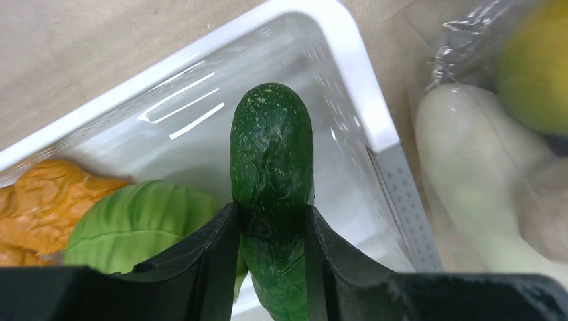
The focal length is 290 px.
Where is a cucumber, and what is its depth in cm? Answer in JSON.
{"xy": [270, 130], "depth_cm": 12.3}
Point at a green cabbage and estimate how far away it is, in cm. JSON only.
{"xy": [143, 219], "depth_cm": 13.9}
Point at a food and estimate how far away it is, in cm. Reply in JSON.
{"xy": [531, 78], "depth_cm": 11.5}
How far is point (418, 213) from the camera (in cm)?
12.1
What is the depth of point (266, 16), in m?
0.087
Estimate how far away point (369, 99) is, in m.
0.099
